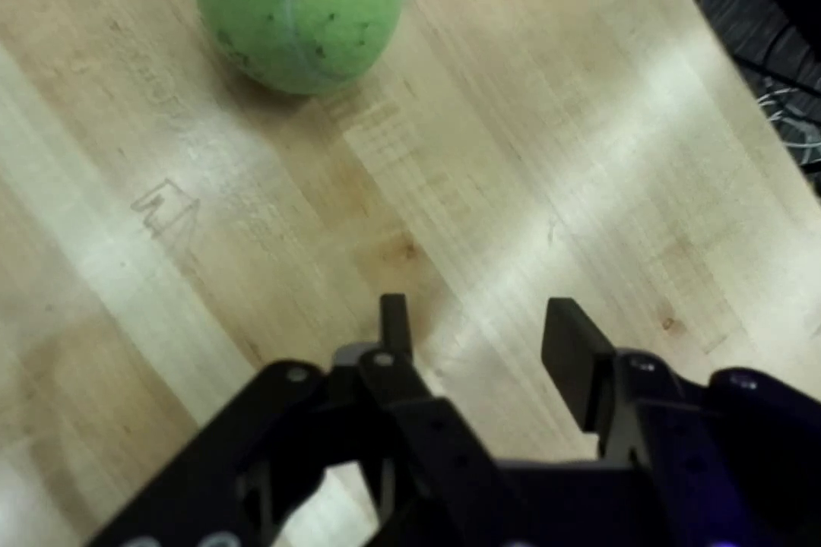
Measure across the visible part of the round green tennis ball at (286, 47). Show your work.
Real size: about 5.1 cm
Edges: (220, 47), (384, 47)
Size in the image = 384 - 220 = 164 px
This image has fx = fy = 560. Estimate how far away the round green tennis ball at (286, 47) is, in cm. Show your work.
Depth = focal length * real size / size in the image = 560 * 5.1 / 164 = 17.4 cm
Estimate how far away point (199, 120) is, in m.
0.204
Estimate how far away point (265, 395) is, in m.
0.108
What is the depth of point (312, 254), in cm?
21.1
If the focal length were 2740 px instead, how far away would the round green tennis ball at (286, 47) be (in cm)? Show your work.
Depth = focal length * real size / size in the image = 2740 * 5.1 / 164 = 85.2 cm
